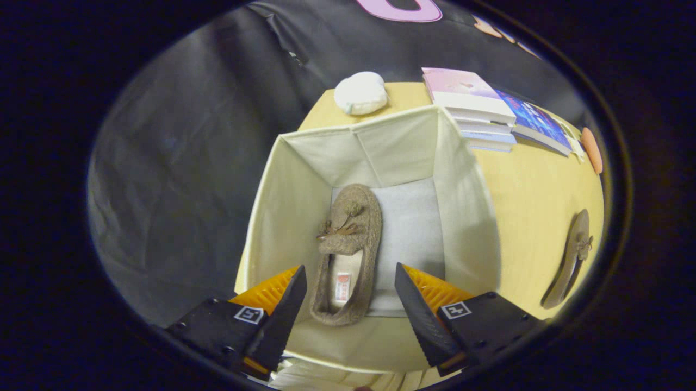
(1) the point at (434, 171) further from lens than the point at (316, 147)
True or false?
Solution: true
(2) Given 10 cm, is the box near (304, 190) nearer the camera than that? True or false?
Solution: false
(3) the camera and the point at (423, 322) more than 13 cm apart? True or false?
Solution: false
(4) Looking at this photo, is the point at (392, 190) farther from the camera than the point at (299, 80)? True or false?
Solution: false
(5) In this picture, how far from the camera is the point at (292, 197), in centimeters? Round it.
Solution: 21 cm
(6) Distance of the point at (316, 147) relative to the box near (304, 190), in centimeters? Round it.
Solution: 7 cm
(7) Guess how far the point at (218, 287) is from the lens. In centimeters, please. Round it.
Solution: 36 cm
